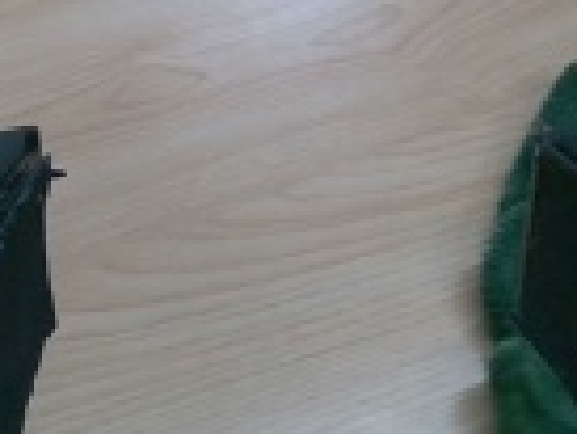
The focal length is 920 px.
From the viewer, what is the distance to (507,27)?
0.309 m

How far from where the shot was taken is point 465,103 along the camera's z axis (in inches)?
11.22

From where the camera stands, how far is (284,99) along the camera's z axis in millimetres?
278

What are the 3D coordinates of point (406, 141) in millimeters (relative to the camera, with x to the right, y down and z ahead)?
(34, -23, 273)

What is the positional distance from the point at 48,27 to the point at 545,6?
16.8 cm

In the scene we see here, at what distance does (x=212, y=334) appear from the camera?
0.748ft

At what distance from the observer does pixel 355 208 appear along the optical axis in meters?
0.256

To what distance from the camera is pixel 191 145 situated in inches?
10.34

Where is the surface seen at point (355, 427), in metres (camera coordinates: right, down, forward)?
(0.015, 0.048, 0.219)

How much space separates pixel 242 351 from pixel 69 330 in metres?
0.043

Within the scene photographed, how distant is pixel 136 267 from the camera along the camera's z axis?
23.6 cm

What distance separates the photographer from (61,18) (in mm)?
288

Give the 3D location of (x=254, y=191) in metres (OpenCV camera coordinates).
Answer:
(-0.010, -0.007, 0.256)

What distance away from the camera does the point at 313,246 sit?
0.812 ft
